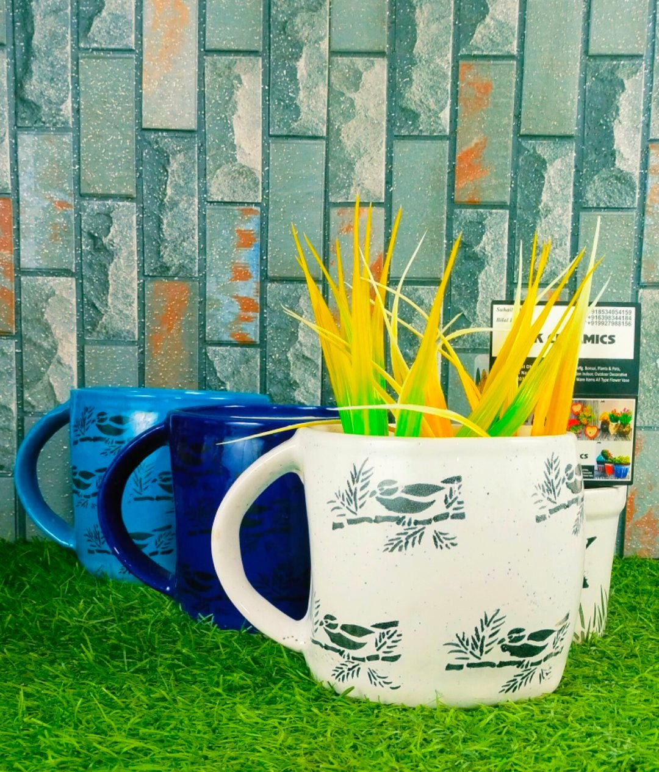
Prompt: distance camera the ceramic planter at (424, 564)
Measure in mm. Just the number.
Response: 598

Prompt: Is the artificial grass plant at (422, 374) at less than 400 millimeters from the camera?
Response: No

Prompt: Depth reading at the mug rim at (434, 440) (mm)? Just the number.
Response: 599

